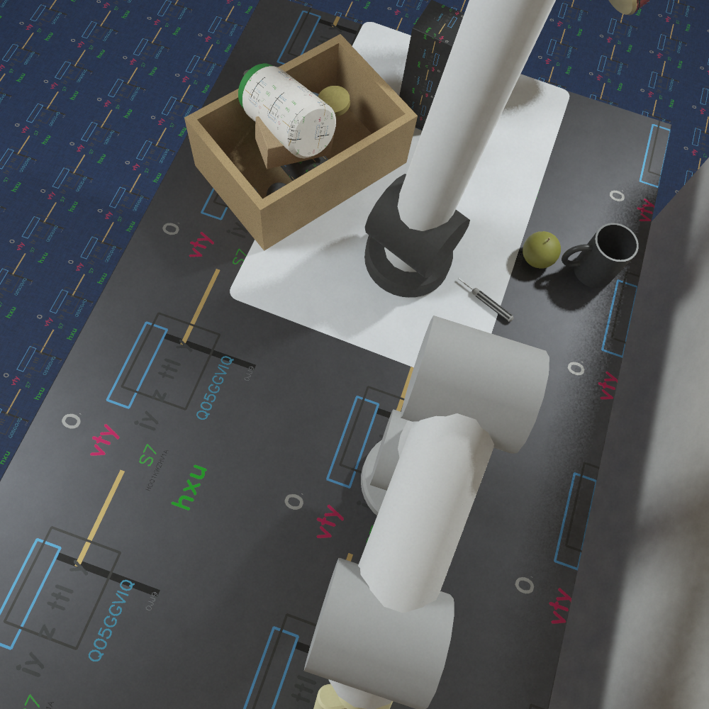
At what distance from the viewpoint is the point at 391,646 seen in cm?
57.1

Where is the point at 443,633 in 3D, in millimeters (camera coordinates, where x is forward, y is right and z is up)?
(579, 74, -233)

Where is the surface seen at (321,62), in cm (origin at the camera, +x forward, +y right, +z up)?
(113.9, -5.4, 48.2)

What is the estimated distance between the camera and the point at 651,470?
109.9cm

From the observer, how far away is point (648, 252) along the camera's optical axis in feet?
4.901

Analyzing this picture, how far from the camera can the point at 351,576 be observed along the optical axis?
1.977 feet

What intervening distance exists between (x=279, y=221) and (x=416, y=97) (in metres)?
0.328

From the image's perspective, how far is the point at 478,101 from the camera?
78.0 cm

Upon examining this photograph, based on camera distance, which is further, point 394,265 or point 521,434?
point 394,265

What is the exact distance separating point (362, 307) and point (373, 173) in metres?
0.233

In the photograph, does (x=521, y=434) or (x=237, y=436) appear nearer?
(x=521, y=434)

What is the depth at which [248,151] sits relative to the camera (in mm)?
1180

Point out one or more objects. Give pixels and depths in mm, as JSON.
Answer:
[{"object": "screwdriver", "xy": [490, 303], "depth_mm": 1102}, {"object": "mug", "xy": [598, 263], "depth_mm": 1080}]

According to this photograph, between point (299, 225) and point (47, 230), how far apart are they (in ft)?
3.563

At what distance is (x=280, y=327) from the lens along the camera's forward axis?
1.073m

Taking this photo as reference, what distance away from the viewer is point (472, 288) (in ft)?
3.654

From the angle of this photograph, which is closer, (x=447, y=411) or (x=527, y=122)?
(x=447, y=411)

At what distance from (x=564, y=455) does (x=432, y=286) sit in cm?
32.5
